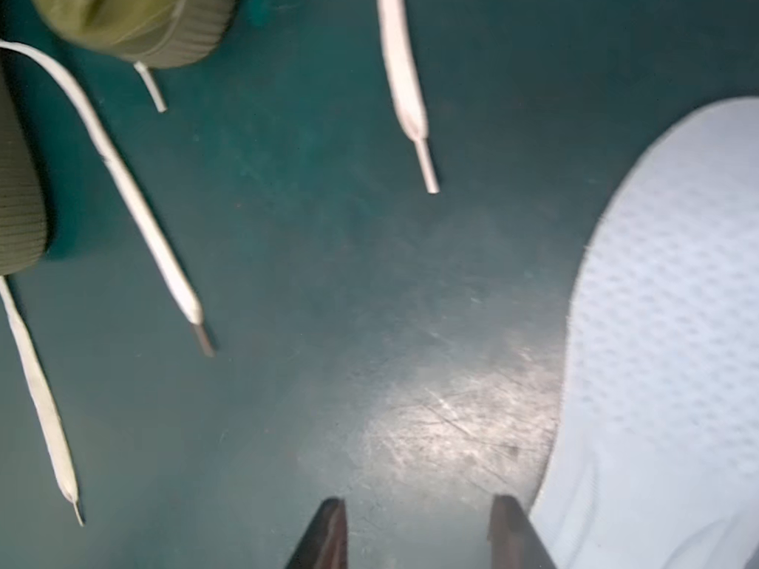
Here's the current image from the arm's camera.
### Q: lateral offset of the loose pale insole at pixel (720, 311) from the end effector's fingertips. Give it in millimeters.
right 105

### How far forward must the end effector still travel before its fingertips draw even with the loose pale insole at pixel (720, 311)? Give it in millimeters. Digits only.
78

